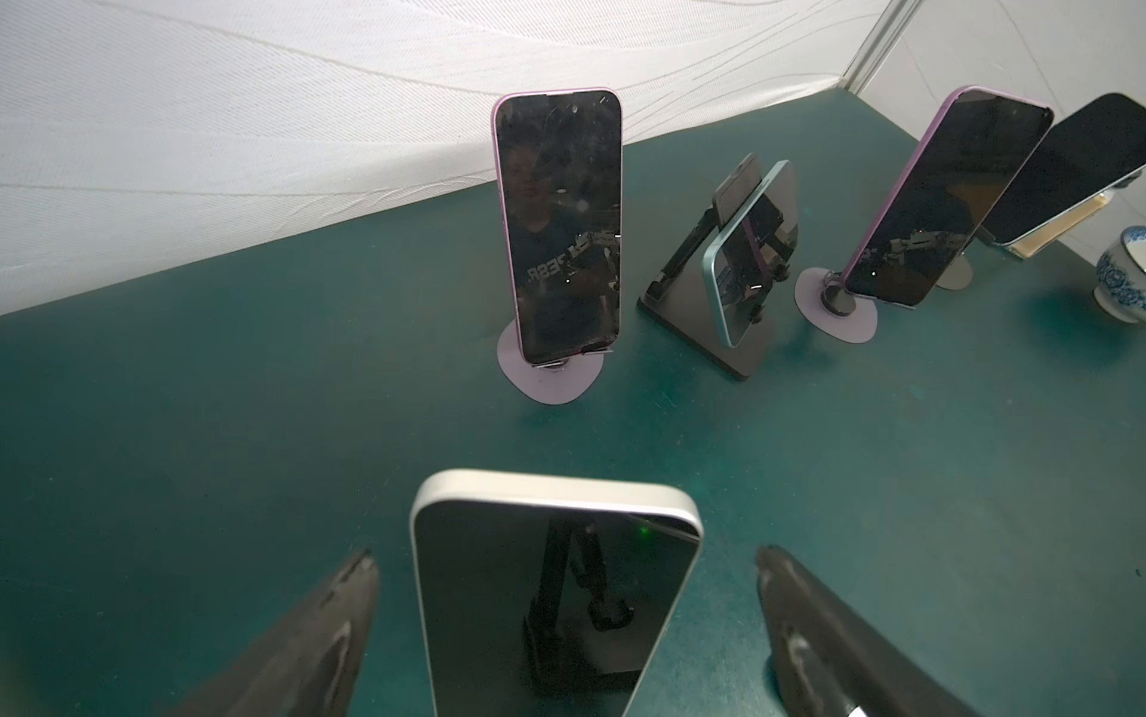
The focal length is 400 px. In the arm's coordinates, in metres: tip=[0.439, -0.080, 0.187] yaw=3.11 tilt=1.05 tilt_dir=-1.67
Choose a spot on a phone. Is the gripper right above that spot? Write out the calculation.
Phone: at (552, 607)
Where the gripper would land: (559, 581)
Gap right in the image ≈ -0.001 m
Gap up in the image ≈ -0.005 m
Image right, in the arm's axes = (cos(yaw), sin(yaw)) = (cos(3.11), sin(3.11)) = (-1.000, 0.032)
Image up, in the arm's axes = (-sin(yaw), cos(yaw)) = (-0.032, -1.000)
Move = gap right * image right + gap up * image up = -0.001 * (-1.000, 0.032) + (-0.005) * (-0.032, -1.000) = (0.001, 0.005) m
Goal = tip + move = (0.439, -0.080) + (0.001, 0.005) = (0.440, -0.075) m
Length of the move = sqrt(0.001^2 + 0.005^2) = 0.005 m
Lined up (within 0.02 m)? 0.005 < 0.02, so yes
